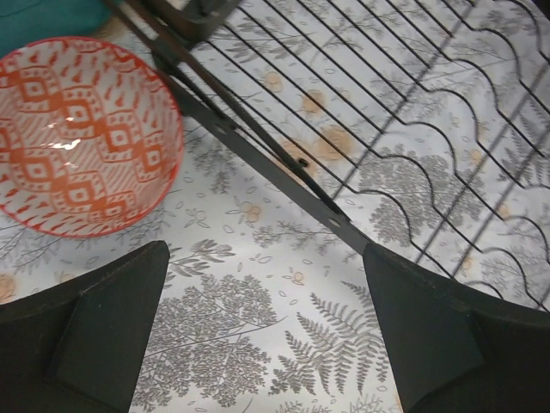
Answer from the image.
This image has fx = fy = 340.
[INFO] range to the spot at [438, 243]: 0.306 metres.
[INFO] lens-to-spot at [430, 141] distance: 0.304 metres.
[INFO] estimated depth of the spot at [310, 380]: 0.283 metres.
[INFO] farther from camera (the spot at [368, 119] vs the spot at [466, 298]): The spot at [368, 119].
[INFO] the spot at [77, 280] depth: 0.098 metres.
